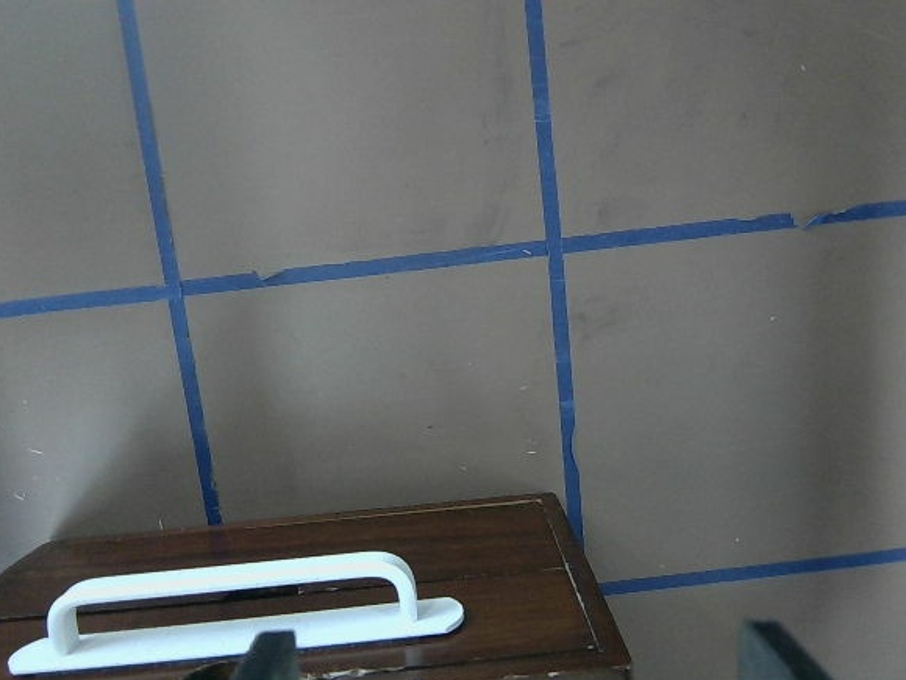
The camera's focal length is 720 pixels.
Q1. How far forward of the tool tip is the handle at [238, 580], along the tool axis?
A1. 0.161 m.

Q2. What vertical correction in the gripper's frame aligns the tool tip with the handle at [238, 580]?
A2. Down: 0.049 m.

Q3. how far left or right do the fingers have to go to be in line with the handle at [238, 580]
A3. Left: 0.112 m.

